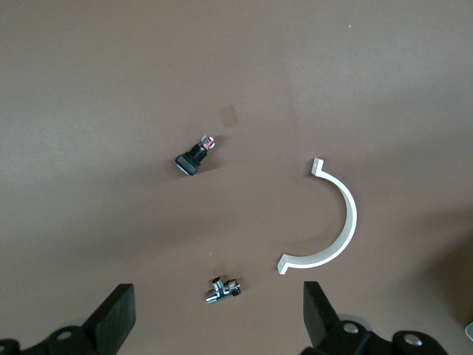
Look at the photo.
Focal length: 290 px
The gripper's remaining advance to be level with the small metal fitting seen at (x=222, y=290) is 11.7 inches.
